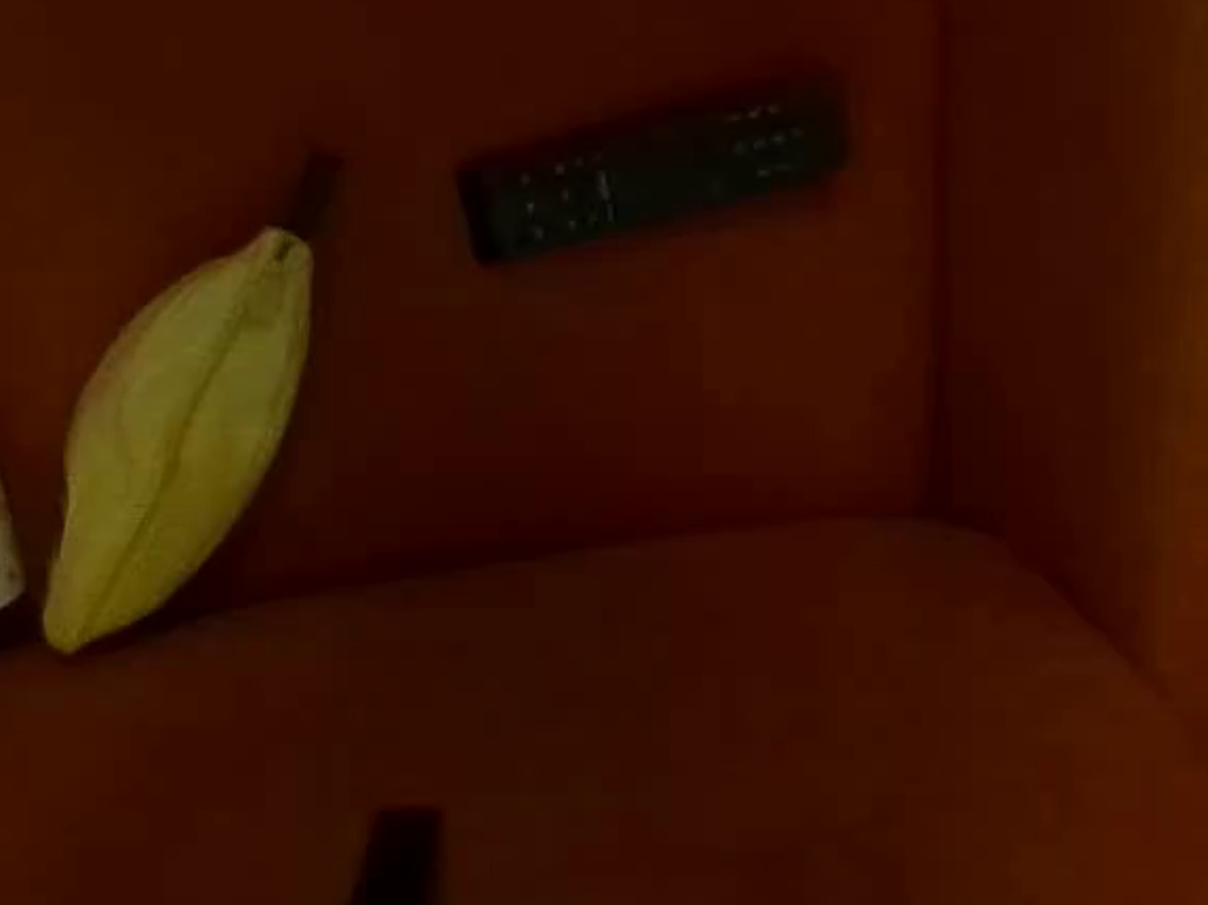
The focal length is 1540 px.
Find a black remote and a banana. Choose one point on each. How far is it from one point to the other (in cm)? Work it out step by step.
Black remote: at (600, 182), depth ≈ 71.6 cm
Banana: at (179, 419), depth ≈ 68.7 cm
Gap across the image ≈ 22.0 cm
Depth gap = 71.6 - 68.7 = 2.9 cm
Distance = √(gap across the image² + depth gap²) = √(22.0² + 2.9²) = 22.2 cm
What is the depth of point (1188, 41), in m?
0.572
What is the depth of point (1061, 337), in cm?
68.5
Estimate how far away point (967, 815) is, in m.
0.577
